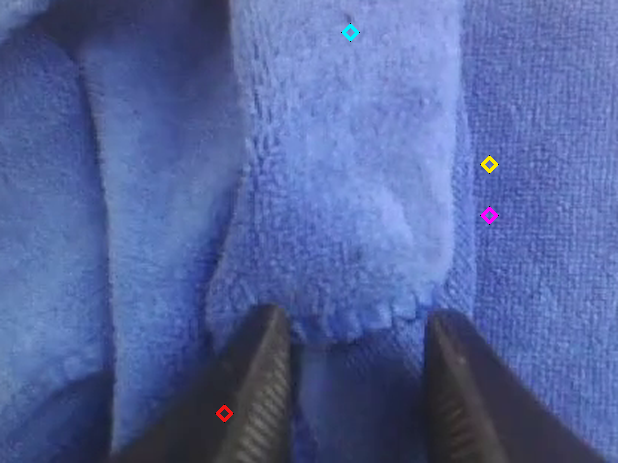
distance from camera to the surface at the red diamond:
3 inches
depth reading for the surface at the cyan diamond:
5 inches
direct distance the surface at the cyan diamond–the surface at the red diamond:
3 inches
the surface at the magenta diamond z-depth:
6 inches
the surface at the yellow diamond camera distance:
6 inches
